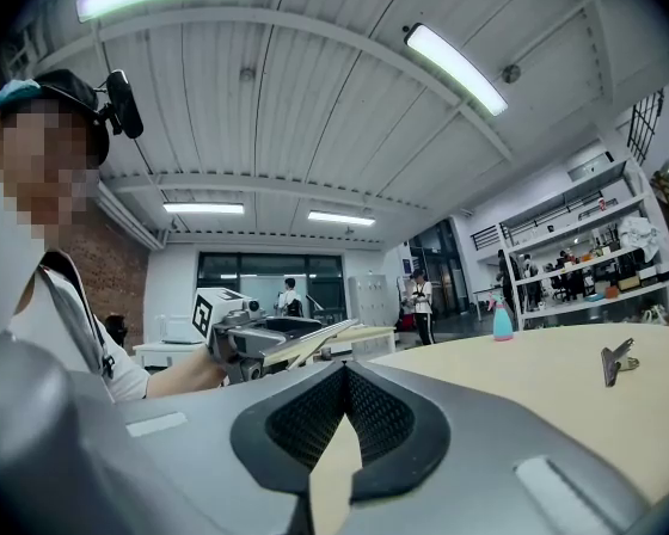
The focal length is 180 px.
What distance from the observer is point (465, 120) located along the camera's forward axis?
1.37 meters

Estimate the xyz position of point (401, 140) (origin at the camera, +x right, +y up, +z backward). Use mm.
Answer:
(783, 1515, -1785)

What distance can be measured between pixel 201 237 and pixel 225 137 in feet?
8.76

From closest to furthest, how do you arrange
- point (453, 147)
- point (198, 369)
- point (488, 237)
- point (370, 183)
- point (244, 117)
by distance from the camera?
point (198, 369) → point (244, 117) → point (453, 147) → point (370, 183) → point (488, 237)

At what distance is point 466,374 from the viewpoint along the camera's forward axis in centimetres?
38.3

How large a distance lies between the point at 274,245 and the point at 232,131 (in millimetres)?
2669

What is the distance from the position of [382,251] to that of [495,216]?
3.62 metres

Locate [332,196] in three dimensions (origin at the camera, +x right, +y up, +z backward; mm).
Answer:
(-35, 1076, -2621)

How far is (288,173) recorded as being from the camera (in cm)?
229.7

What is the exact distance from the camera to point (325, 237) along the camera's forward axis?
4334 mm

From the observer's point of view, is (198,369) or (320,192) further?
(320,192)

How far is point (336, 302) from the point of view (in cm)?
441.0

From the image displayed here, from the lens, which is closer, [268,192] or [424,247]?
[268,192]

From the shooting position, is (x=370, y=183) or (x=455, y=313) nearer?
(x=370, y=183)

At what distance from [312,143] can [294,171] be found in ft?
1.72

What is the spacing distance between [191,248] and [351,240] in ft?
12.50

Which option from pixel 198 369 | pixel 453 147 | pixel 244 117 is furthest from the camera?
pixel 453 147

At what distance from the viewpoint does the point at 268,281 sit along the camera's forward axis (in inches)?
160.42

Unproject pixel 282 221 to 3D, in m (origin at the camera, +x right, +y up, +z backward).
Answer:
(-1.040, 0.912, -3.481)

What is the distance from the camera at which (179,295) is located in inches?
124.28

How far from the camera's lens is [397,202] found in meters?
3.09

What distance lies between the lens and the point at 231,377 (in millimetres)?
209

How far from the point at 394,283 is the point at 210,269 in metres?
4.56
